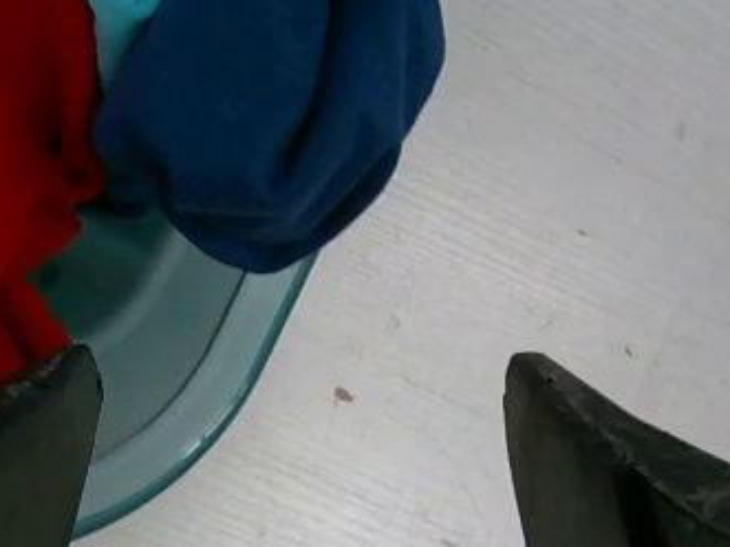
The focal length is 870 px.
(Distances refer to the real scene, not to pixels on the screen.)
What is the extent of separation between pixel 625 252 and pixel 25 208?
21.1 cm

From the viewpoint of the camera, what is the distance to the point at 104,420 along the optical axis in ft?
0.699

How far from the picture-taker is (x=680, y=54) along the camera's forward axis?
31.4 centimetres

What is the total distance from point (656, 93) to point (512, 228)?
0.072m

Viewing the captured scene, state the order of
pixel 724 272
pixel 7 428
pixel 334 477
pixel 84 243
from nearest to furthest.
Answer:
1. pixel 7 428
2. pixel 84 243
3. pixel 334 477
4. pixel 724 272

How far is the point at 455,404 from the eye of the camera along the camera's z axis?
1.003 ft

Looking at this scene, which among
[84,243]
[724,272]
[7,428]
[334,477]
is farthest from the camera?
[724,272]

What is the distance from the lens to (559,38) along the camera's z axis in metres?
0.303

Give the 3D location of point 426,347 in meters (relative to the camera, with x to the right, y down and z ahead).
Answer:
(0.021, 0.026, 0.301)

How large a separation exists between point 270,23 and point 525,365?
0.084 m

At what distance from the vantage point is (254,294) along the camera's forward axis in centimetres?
20.4

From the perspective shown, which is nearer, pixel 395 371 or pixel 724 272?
pixel 395 371

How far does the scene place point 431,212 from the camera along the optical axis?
298 mm

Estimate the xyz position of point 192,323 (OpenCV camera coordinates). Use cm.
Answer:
(-4.3, 1.2, 21.5)

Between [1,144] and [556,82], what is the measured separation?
19.2 centimetres

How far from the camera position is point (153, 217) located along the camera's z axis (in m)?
0.275

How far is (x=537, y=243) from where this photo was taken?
1.009ft

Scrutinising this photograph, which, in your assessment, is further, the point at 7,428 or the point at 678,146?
the point at 678,146

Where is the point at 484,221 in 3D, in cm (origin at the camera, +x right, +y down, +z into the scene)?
(4.1, -1.8, 30.2)

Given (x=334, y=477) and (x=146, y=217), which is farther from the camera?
(x=334, y=477)

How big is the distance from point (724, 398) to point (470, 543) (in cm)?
11.1

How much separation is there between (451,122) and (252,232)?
13.3 centimetres

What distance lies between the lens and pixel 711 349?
32.7 centimetres
